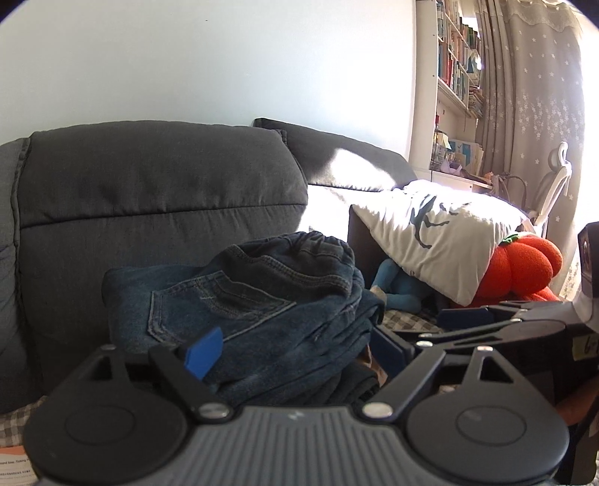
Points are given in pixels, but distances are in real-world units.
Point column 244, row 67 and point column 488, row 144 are 198 cm apart.
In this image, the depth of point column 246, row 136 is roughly 54 cm.
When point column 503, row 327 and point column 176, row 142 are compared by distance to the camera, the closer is point column 503, row 327.
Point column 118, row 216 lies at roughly 37 cm from the camera.
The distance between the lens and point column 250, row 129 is 57 cm.
